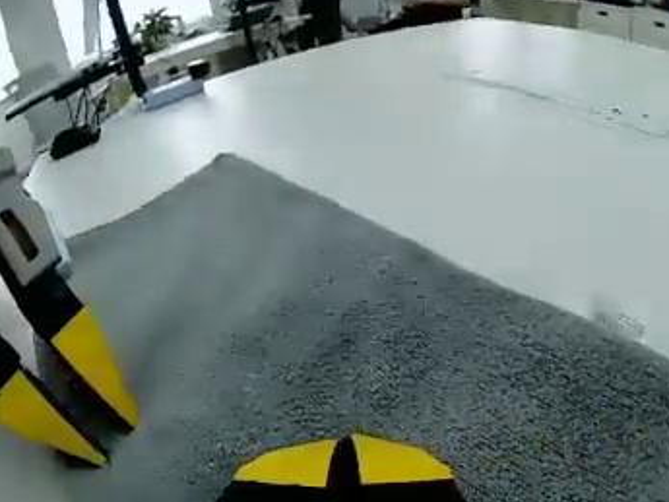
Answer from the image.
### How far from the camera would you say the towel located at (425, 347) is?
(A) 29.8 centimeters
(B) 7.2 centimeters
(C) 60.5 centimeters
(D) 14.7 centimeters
(D)

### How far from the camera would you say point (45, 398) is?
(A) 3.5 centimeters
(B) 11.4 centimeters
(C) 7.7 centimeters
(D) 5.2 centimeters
(B)

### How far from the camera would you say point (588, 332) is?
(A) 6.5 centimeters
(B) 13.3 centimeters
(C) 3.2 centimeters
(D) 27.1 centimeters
(B)

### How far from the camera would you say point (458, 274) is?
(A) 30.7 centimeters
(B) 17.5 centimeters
(B)

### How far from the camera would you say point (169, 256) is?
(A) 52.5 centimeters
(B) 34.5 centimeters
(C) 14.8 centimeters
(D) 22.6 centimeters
(D)

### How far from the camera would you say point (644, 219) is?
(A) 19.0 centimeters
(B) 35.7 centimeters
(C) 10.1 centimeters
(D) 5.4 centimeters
(A)

